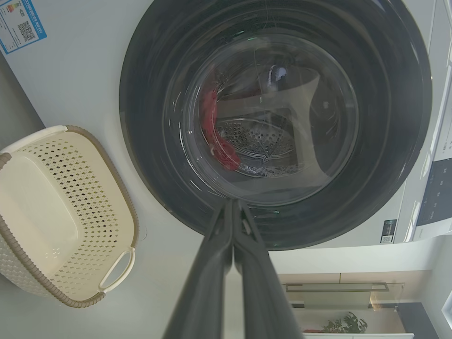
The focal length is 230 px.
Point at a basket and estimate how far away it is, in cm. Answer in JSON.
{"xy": [76, 238], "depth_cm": 46.8}
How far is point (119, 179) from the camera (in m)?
0.476
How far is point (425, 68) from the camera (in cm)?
28.0
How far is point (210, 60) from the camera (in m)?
0.373
